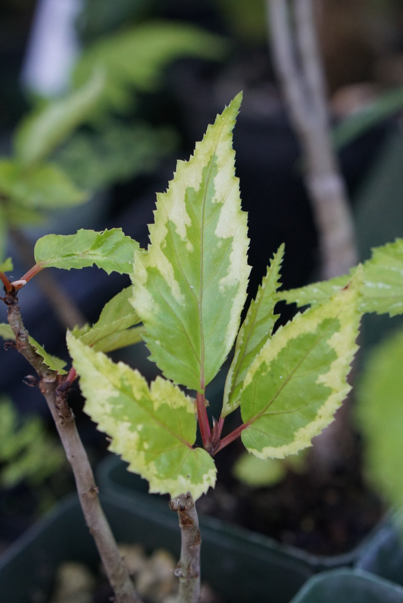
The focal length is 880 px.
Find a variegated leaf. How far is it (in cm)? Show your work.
Location: (196, 262)
Opposite edges: (179, 383), (239, 93)
Size in the image = sqrt((239 - 179)^2 + (383 - 93)^2) = 296 px
Physical size: about 6.3 cm
Depth = focal length * physical size / size in the image = 880 * 6.3 / 296 = 18.7 cm
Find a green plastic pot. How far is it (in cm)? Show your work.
Location: (239, 536)
Opposite edges: (96, 475), (352, 565)
Size in the image = sqrt((352 - 96)^2 + (565 - 475)^2) = 271 px
Physical size: about 8.8 cm
Depth = focal length * physical size / size in the image = 880 * 8.8 / 271 = 28.6 cm
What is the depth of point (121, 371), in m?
0.179
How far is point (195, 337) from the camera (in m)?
0.191
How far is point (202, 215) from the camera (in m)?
0.189
